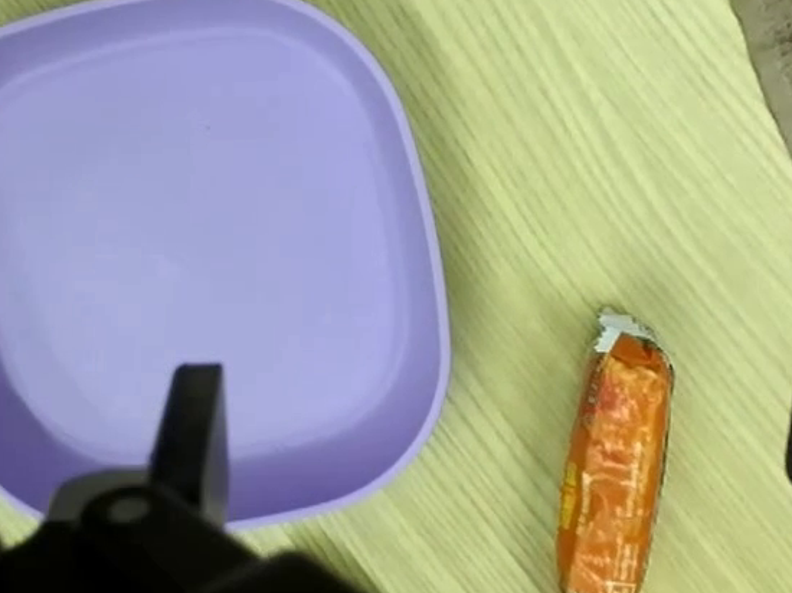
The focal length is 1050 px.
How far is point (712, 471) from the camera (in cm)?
37.6
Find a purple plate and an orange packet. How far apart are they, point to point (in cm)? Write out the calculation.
Purple plate: at (159, 207), depth: about 37.0 cm
Orange packet: at (619, 438), depth: about 33.4 cm
Difference across the image: about 17.0 cm
Depth difference = 37.0 - 33.4 = 3.6 cm
Distance = sqrt(difference across the image^2 + depth difference^2) = sqrt(17.0^2 + 3.6^2) = 17.4 cm
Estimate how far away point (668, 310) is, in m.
0.362
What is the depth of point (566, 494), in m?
0.352
